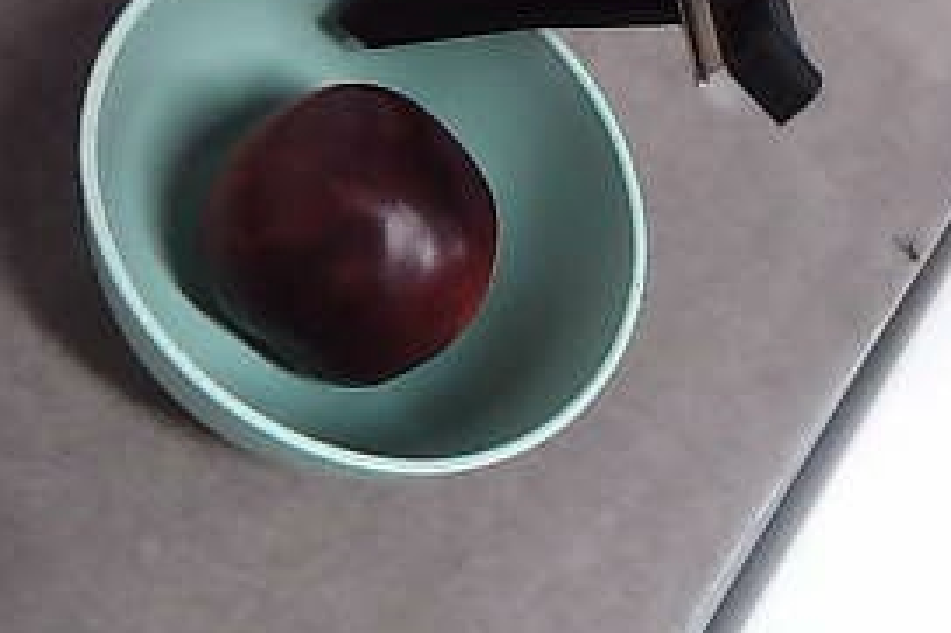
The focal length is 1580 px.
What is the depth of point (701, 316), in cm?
41.9
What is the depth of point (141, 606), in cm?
33.7
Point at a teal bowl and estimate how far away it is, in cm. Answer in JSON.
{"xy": [232, 36], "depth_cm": 34.4}
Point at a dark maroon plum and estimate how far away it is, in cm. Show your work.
Location: (347, 218)
Endpoints: (247, 137), (452, 342)
Size in the image = √((452 - 247)² + (342 - 137)²) = 290 px
Actual size ≈ 5.9 cm
Distance from the camera = focal length · actual size / size in the image = 1580 · 5.9 / 290 = 32.1 cm
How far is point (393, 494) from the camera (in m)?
0.37
